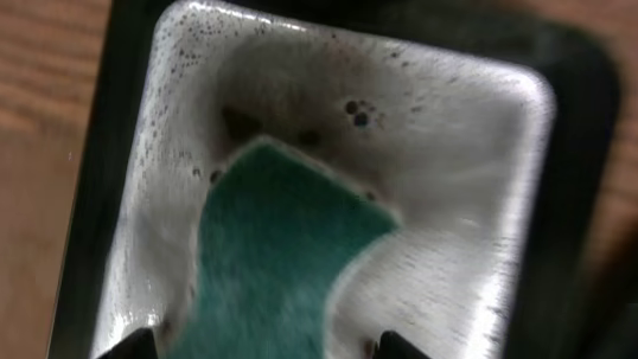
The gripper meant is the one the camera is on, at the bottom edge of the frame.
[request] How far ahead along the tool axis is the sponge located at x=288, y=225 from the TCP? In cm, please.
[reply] 6.3 cm.
